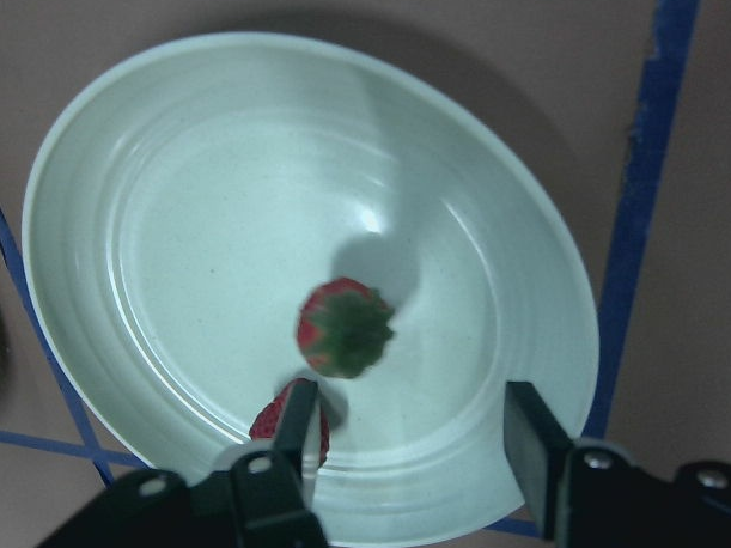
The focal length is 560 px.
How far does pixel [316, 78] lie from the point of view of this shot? The distance between the lens and pixel [316, 78] is 15.3 cm.
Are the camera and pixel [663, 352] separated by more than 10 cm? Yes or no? yes
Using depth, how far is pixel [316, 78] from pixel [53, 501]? The Euclidean distance from pixel [316, 78] to pixel [53, 501] measures 31.1 cm.
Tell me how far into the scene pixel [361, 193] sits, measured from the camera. From where the picture was taken, pixel [361, 193] is about 17.8 cm away.
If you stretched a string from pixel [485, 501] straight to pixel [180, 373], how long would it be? Taking depth into account, pixel [485, 501] and pixel [180, 373] are 13.3 cm apart.
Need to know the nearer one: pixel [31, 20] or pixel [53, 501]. For pixel [31, 20] versus pixel [53, 501], closer to the camera is pixel [31, 20].
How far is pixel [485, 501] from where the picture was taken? Looking through the camera, pixel [485, 501] is about 20.8 cm away.
